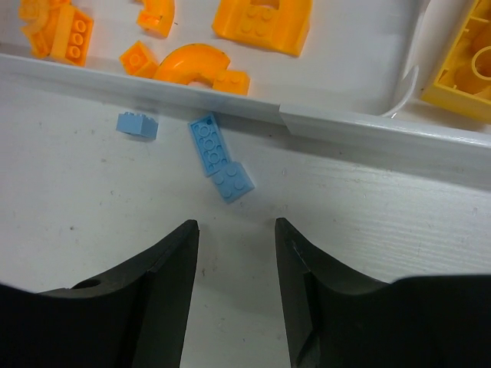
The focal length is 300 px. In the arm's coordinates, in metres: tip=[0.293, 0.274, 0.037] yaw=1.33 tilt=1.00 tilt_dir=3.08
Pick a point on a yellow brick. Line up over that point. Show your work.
Yellow brick: at (468, 69)
Where the gripper would land: (244, 224)
Offset right in the image ≈ 0.098 m
Offset up in the image ≈ 0.060 m
Image right, in the arm's axes = (cos(yaw), sin(yaw)) = (cos(1.33), sin(1.33)) = (0.238, 0.971)
Image up, in the arm's axes = (-sin(yaw), cos(yaw)) = (-0.971, 0.238)
Move = offset right * image right + offset up * image up = 0.098 * (0.238, 0.971) + 0.060 * (-0.971, 0.238) = (-0.035, 0.109) m
New position = tip + move = (0.293, 0.274) + (-0.035, 0.109) = (0.258, 0.383) m
Distance to move = sqrt((-0.035)^2 + 0.109^2) = 0.114 m
Lined up before the move (within 0.02 m)? 0.114 >= 0.02, so no
